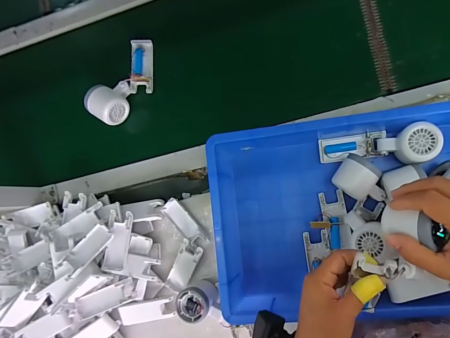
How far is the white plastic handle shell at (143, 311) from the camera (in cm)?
51.9
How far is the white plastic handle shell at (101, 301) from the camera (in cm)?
48.9
